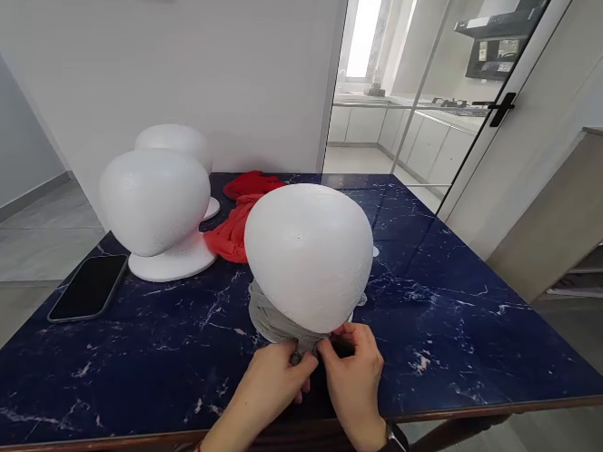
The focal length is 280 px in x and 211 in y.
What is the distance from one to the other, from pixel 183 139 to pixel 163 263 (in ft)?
1.03

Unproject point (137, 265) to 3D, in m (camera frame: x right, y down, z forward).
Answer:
(-0.302, 0.093, 0.542)

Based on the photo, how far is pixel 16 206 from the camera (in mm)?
2028

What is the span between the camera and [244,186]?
805 millimetres

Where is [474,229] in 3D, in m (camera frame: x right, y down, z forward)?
(0.887, 0.016, 1.470)

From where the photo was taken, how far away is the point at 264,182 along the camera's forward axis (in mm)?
842

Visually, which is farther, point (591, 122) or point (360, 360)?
point (591, 122)

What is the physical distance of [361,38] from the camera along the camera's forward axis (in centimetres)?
268.8

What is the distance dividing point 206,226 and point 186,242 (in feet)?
0.57

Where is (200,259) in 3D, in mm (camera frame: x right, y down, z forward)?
(-192, 81, 553)

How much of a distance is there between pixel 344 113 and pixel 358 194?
2.54m

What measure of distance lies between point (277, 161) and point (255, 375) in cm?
74.5

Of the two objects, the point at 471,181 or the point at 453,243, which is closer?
the point at 453,243

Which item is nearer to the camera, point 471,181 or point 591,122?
point 591,122

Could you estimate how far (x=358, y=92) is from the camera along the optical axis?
2.96 meters

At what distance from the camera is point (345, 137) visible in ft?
10.19

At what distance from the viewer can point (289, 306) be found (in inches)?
13.31

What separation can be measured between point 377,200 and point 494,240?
99.3 cm

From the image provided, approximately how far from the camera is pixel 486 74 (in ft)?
8.95

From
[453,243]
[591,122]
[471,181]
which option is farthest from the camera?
[471,181]

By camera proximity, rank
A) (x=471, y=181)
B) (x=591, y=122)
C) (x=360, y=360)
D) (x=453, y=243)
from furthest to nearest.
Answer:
(x=471, y=181) → (x=591, y=122) → (x=453, y=243) → (x=360, y=360)

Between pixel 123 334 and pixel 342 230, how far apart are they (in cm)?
39.2

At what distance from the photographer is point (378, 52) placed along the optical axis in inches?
105.61
